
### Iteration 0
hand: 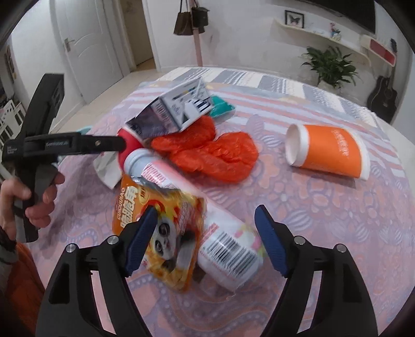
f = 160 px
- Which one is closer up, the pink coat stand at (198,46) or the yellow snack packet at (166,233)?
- The yellow snack packet.
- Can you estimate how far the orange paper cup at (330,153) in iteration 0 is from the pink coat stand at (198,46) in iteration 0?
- 150.6 cm.
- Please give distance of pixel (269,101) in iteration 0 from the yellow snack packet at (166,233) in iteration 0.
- 30.4 cm.

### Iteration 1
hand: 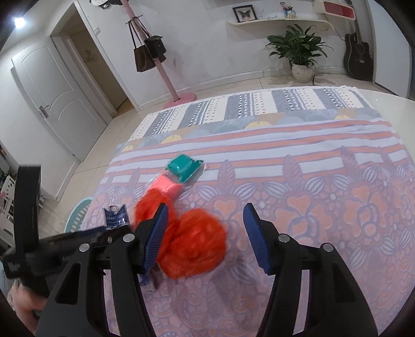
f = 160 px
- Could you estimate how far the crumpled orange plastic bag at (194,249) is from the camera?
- 16.4 cm.
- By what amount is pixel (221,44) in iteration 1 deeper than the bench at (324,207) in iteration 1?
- 99.3 cm.

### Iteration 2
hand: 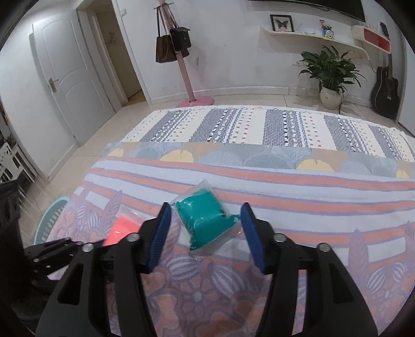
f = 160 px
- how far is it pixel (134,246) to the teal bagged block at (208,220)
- 7.8 cm.
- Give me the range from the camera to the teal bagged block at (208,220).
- 13.5 cm.

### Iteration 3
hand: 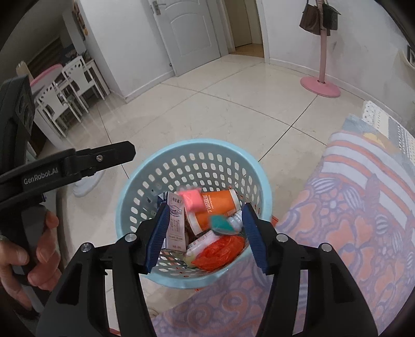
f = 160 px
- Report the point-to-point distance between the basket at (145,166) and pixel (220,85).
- 115.5 cm.
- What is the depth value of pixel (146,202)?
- 33.1 cm.
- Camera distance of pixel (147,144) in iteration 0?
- 20.0 cm.
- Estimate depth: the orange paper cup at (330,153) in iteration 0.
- 14.7 cm.
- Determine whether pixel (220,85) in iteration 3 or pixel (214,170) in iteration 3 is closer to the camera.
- Pixel (214,170) in iteration 3.
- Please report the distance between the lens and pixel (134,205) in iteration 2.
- 18.8 cm.
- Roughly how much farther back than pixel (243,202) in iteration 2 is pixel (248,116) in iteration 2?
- 12.7 cm.
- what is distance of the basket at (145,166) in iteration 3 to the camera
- 31.6 cm.
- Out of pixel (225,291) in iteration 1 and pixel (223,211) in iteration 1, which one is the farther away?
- Pixel (223,211) in iteration 1.
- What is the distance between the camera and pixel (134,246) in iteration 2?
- 6.7 cm.
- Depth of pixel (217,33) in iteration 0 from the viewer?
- 117.0 cm.
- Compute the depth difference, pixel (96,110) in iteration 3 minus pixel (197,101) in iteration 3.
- 70.3 cm.
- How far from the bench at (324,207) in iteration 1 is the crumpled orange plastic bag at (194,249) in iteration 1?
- 17.0 cm.
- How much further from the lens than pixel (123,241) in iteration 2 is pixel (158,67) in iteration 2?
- 132.6 cm.
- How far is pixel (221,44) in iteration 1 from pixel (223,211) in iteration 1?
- 153.4 cm.
